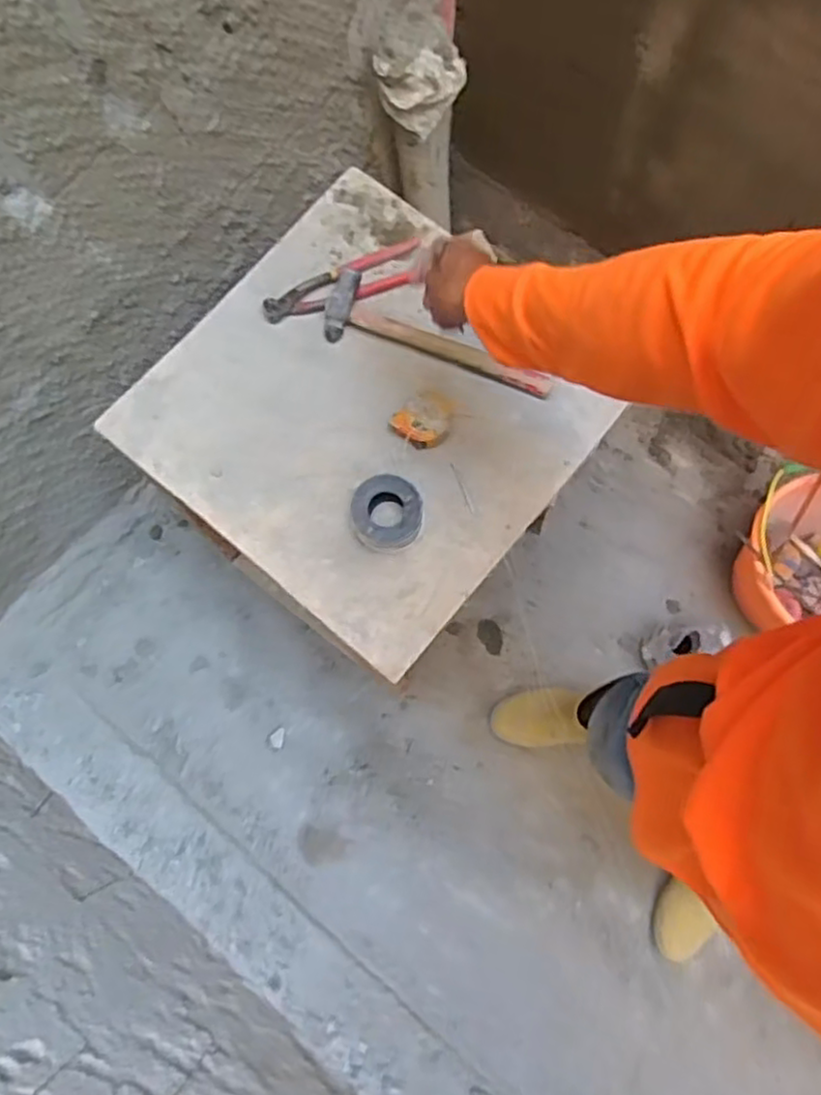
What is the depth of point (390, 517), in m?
0.829
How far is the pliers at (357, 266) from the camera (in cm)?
92.8
